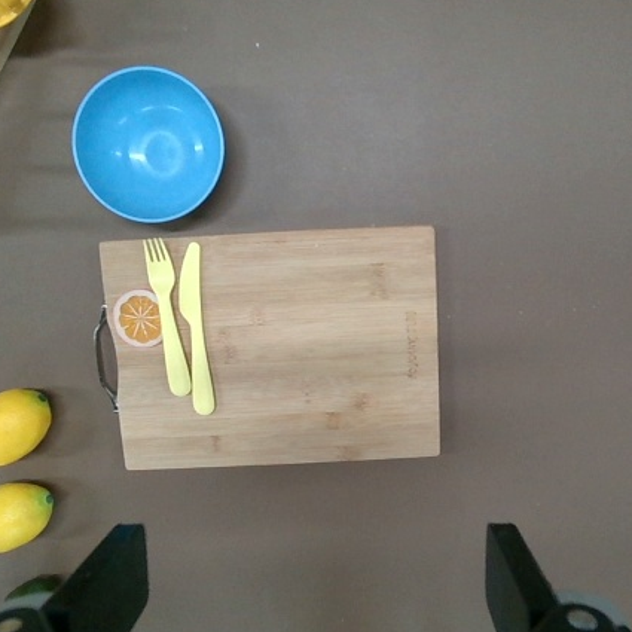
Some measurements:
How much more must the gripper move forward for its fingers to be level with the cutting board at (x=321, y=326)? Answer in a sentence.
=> The cutting board at (x=321, y=326) lies ahead of the gripper tips, along the gripper axis, by 0.416 metres.
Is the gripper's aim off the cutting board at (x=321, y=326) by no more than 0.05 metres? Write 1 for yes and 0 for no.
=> 1
